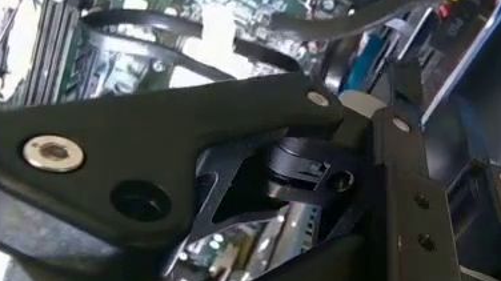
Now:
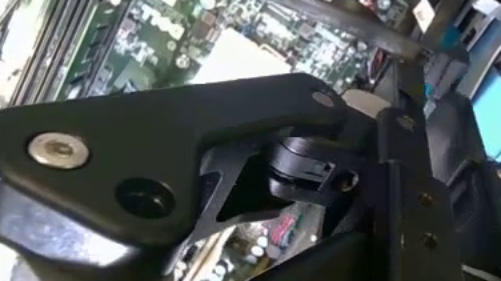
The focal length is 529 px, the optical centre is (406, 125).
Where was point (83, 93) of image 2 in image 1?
[78, 98]
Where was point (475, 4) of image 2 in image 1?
[388, 23]
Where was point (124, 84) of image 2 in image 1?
[112, 88]
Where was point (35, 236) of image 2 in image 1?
moved
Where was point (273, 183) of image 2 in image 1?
on the gripper
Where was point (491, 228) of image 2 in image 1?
on the gripper
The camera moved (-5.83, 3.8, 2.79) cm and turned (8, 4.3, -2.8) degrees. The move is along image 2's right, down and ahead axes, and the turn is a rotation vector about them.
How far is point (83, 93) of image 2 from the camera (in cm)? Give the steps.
Match in image 1: (78, 98)
Lens distortion: small
With the camera's turn undone = (78, 98) rotated by (-8, -4.3, 2.8) degrees = (20, 155)
Disparity in x = 20 - 83 = -63 px
Pixels from centre = 20 - 406 = -386 px
Depth = (focal length * move right - pixels from centre * move ahead) / disparity = (529 * (-5.83) - (-386) * 2.79) / (-63) = (-3084.07 - (-1076.94)) / (-63) = -2007.13 / (-63) = 31.9 cm
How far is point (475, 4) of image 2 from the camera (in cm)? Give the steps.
Match in image 1: (388, 23)
Lens distortion: small
With the camera's turn undone = (388, 23) rotated by (-8, -4.3, 2.8) degrees = (352, 96)
Disparity in x = 352 - 475 = -123 px
Pixels from centre = 352 - 406 = -54 px
Depth = (focal length * move right - pixels from centre * move ahead) / disparity = (529 * (-5.83) - (-54) * 2.79) / (-123) = (-3084.07 - (-150.66)) / (-123) = -2933.41 / (-123) = 23.8 cm
